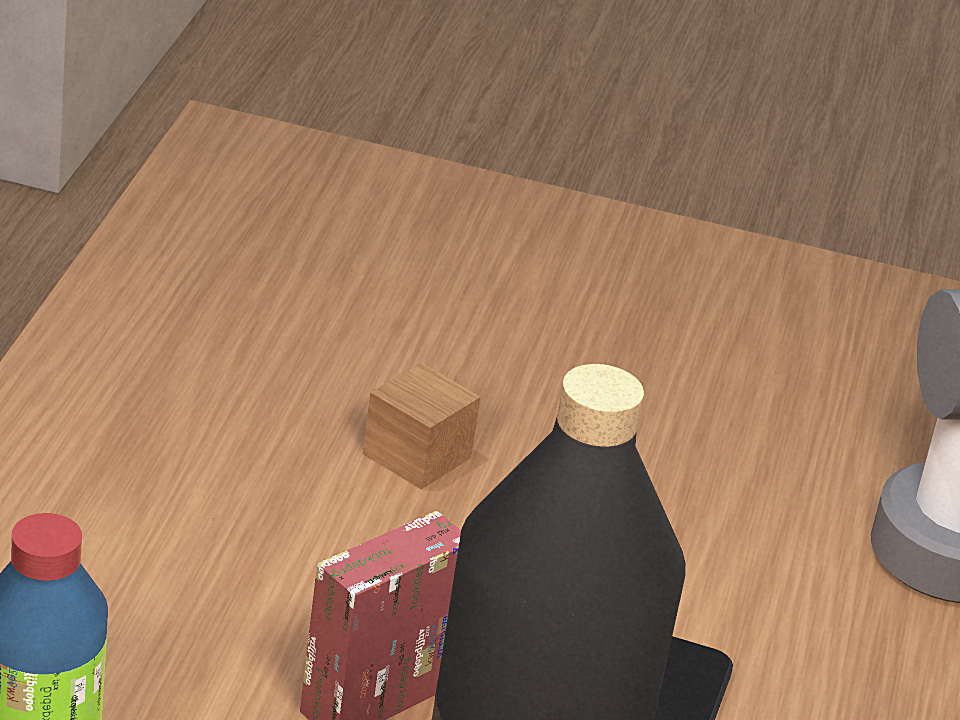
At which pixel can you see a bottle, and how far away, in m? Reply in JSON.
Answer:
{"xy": [566, 574], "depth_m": 1.008}

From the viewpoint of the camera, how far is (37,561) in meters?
1.158

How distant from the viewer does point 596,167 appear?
3.431 metres

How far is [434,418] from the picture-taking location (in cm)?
143.5

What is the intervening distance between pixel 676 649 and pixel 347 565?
200 mm

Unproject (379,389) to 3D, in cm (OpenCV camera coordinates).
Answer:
(-5.4, 1.6, 145.0)

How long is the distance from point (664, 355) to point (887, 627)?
0.252 meters

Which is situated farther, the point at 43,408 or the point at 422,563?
the point at 43,408

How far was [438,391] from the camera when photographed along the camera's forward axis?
1.455 meters

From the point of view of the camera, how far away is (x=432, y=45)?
3.643 metres

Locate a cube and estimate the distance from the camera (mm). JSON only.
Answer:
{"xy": [421, 425], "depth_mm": 1432}

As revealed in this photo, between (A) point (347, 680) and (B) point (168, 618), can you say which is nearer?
(A) point (347, 680)

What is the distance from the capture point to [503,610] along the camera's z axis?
3.340 feet

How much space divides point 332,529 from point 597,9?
245.6cm

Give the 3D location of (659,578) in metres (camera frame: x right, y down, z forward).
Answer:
(0.068, 0.082, 1.024)

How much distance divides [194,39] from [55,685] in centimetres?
246.4

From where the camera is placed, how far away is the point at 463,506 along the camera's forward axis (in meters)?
1.445

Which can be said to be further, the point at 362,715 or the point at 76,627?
the point at 362,715

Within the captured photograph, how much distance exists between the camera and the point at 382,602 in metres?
1.247
